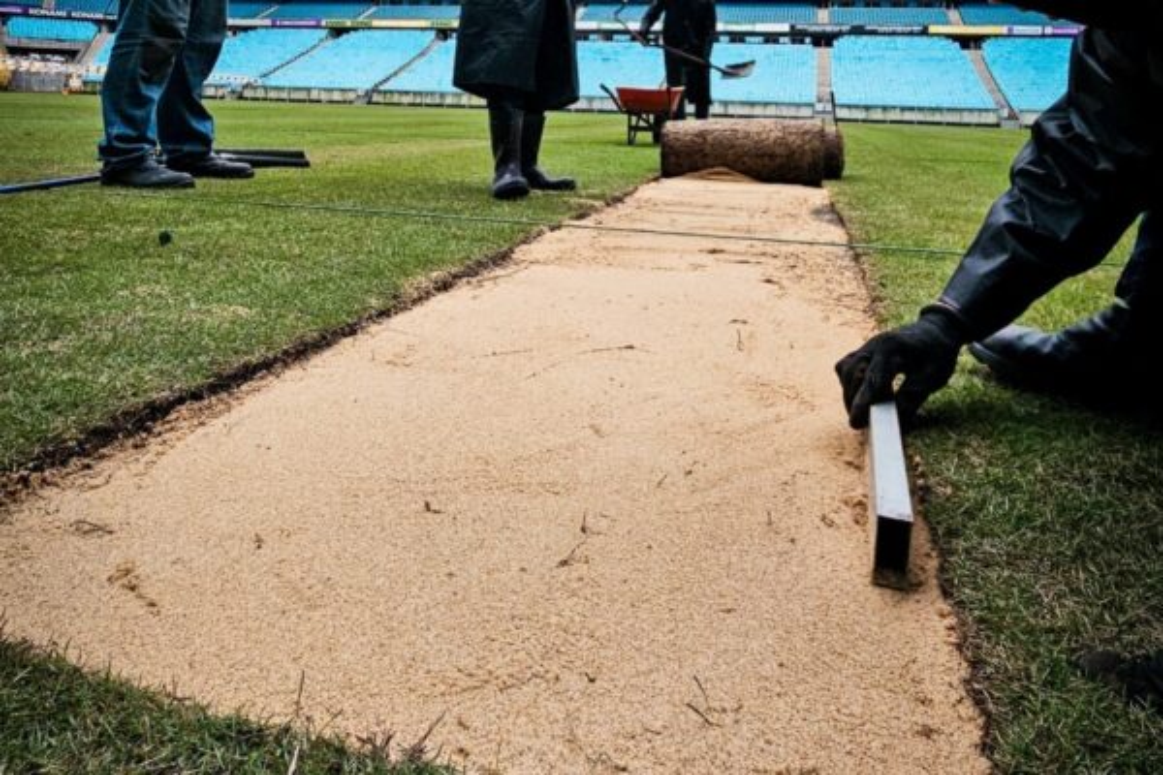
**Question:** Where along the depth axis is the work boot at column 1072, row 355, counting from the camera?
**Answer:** 5.8 ft.

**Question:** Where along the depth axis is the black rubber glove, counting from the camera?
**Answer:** 5.3 ft.

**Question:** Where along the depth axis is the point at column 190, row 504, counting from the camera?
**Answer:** 4.8 ft.

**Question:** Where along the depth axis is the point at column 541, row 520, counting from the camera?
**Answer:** 4.8 ft.

